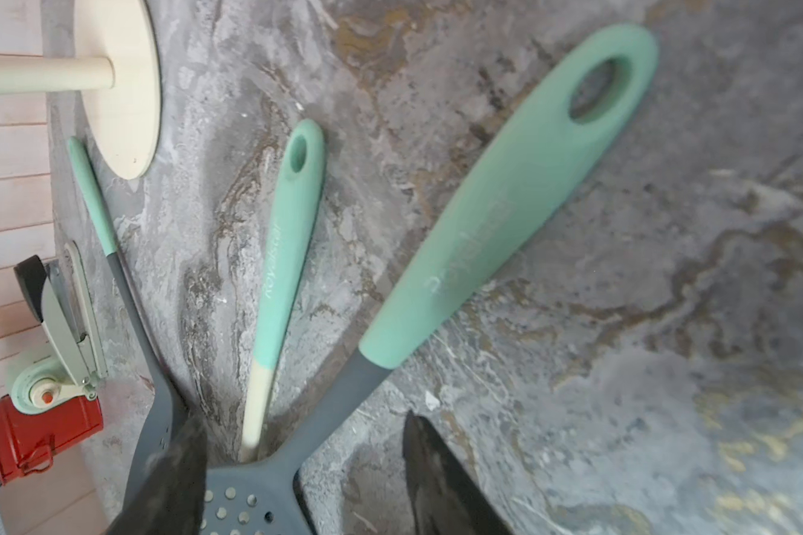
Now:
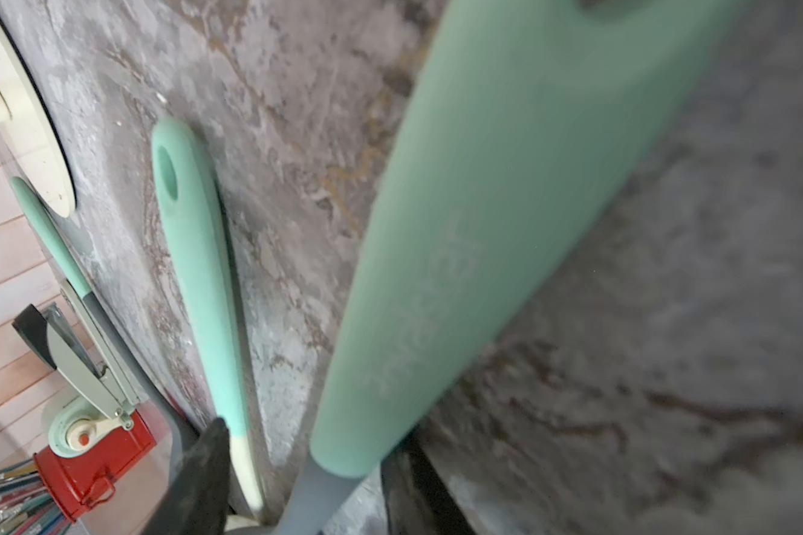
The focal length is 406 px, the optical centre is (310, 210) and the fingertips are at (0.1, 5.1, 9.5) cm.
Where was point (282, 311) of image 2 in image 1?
[342, 266]
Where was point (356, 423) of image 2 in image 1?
[409, 316]
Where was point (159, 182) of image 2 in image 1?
[286, 158]
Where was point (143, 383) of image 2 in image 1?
[142, 345]
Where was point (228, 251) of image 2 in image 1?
[314, 219]
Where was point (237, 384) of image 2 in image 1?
[279, 326]
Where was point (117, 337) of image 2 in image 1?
[129, 297]
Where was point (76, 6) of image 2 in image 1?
[247, 32]
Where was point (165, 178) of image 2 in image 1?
[292, 156]
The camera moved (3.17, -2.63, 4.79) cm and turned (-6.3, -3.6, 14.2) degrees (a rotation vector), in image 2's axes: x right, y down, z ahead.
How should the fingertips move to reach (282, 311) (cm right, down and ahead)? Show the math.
Same point in image 1: (342, 266)
Lens distortion: small
With the camera's turn undone = (342, 266) rotated by (6.3, 3.6, -14.2) degrees = (375, 209)
Shift in y = 209 - 311 = -102 px
Pixels from centre = 209 - 210 = -1 px
Depth = (focal length * move down - pixels from centre * move ahead) / shift = (406 * (-2.63) - (-1) * 4.79) / (-102) = (-1067.78 - (-4.79)) / (-102) = -1062.99 / (-102) = 10.4 cm
Right of the camera ~ -0.7 cm
Down from the camera ~ 2.4 cm
Offset = (right, down, depth) - fingertips = (-0.7, 2.4, 10.4) - (0.1, 5.1, 9.5) = (-0.8, -2.7, 0.9) cm
Is that point where the fingertips would close? no
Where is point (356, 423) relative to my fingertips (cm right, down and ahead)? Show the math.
Same point in image 1: (409, 316)
Lens distortion: small
With the camera's turn undone = (409, 316) rotated by (6.3, 3.6, -14.2) degrees = (452, 241)
Shift in y = 241 - 423 = -182 px
Pixels from centre = 241 - 210 = 31 px
Depth = (focal length * move down - pixels from centre * move ahead) / shift = (406 * (-2.63) - 31 * 4.79) / (-182) = (-1067.78 - 148.49) / (-182) = -1216.27 / (-182) = 6.7 cm
Right of the camera ~ 0.8 cm
Down from the camera ~ 3.3 cm
Offset = (right, down, depth) - fingertips = (0.8, 3.3, 6.7) - (0.1, 5.1, 9.5) = (0.7, -1.8, -2.8) cm
Is that point where the fingertips would close? no
